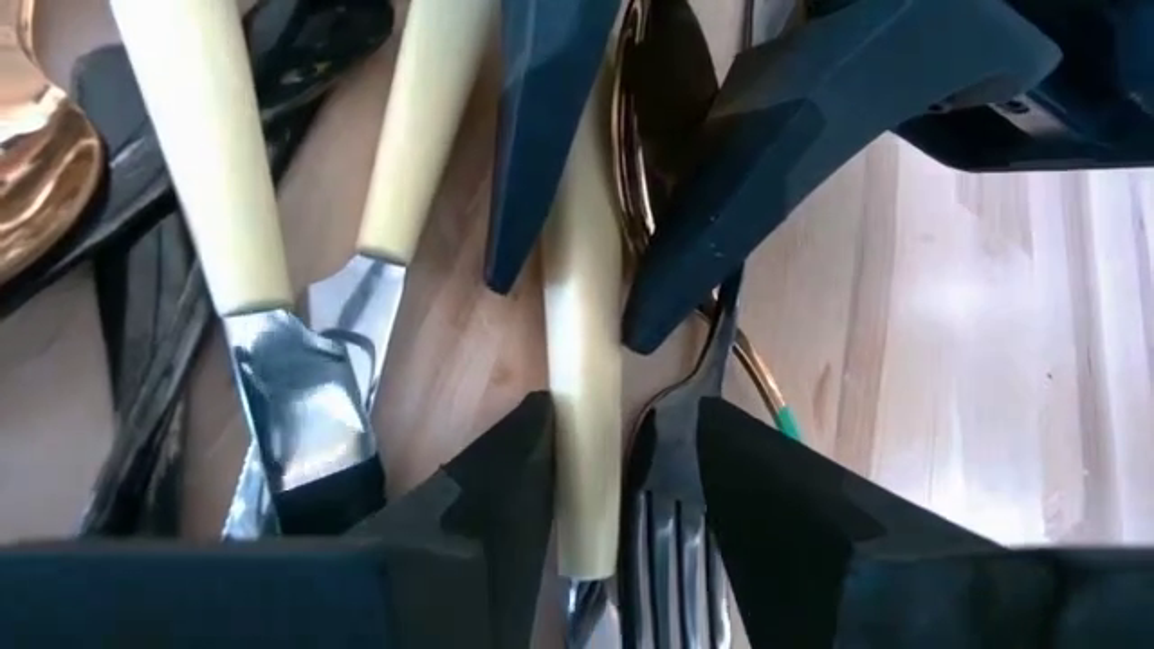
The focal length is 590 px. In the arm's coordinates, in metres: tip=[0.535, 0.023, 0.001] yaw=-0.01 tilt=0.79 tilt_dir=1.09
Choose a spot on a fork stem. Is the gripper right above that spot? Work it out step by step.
Fork stem: at (682, 449)
Where the gripper would land: (631, 420)
Gap right in the image ≈ 0.015 m
Gap up in the image ≈ -0.005 m
Image right, in the arm's axes = (cos(yaw), sin(yaw)) = (cos(-0.01), sin(-0.01)) = (1.000, -0.010)
Image up, in the arm's axes = (-sin(yaw), cos(yaw)) = (0.010, 1.000)
Move = gap right × image right + gap up × image up = 0.015 × (1.000, -0.010) + (-0.005) × (0.010, 1.000) = (0.015, -0.005) m
Goal = tip + move = (0.535, 0.023) + (0.015, -0.005) = (0.550, 0.018) m
Distance to move = √(0.015² + (-0.005)²) = 0.016 m
Lined up (within 0.02 m)? 0.016 < 0.02, so yes
